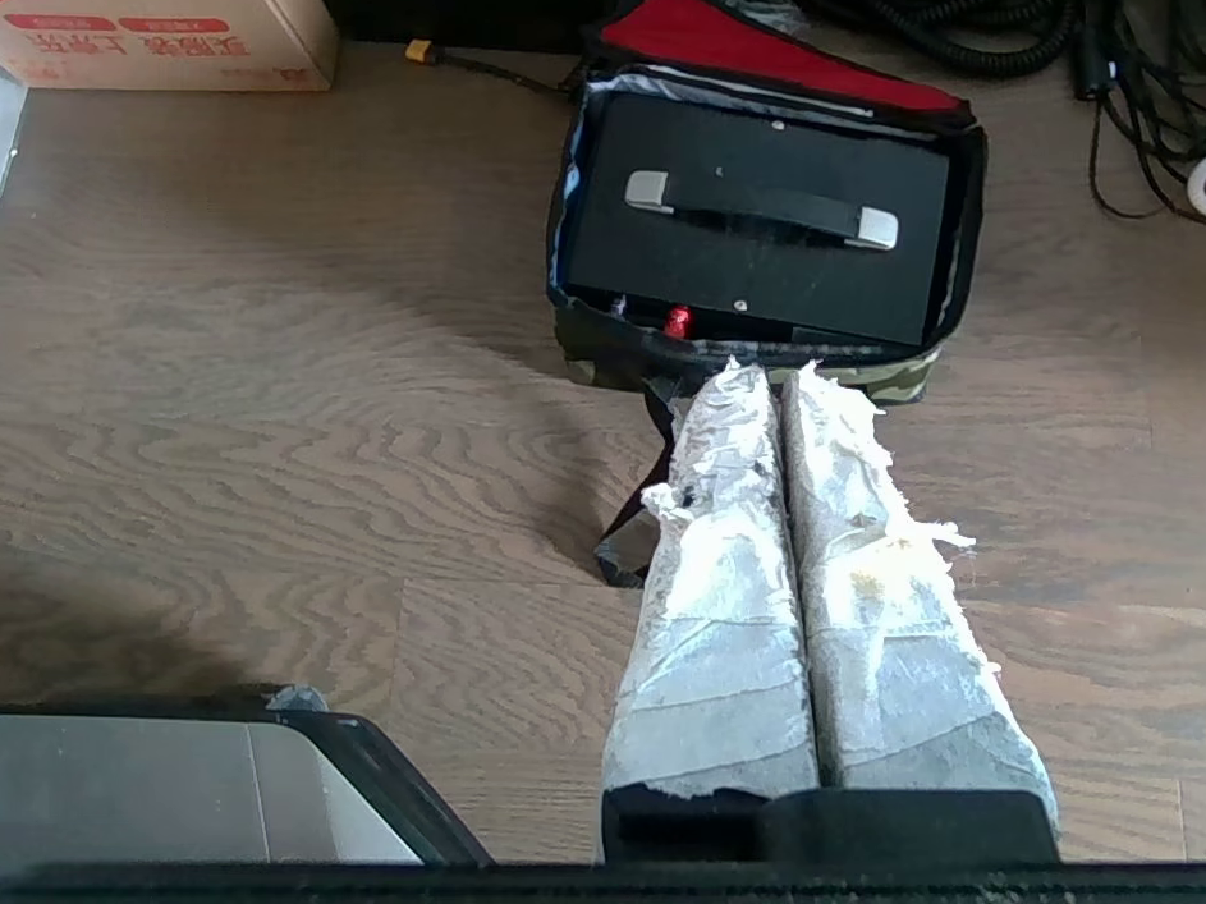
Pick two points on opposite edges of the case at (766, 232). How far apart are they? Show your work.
True span ≈ 30.3 cm
Opposite edges: (553, 189), (972, 274)
Span in the image = sqrt((972 - 553)^2 + (274 - 189)^2) = 428 px
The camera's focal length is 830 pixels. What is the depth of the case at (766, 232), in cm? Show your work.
Depth = focal length * true span / span in the image = 830 * 30.3 / 428 = 58.8 cm
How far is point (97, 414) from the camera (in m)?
0.73
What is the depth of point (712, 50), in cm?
69.5
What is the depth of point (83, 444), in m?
0.72
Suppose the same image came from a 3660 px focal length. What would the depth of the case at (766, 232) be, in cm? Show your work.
Depth = focal length * true span / span in the image = 3660 * 30.3 / 428 = 259.1 cm
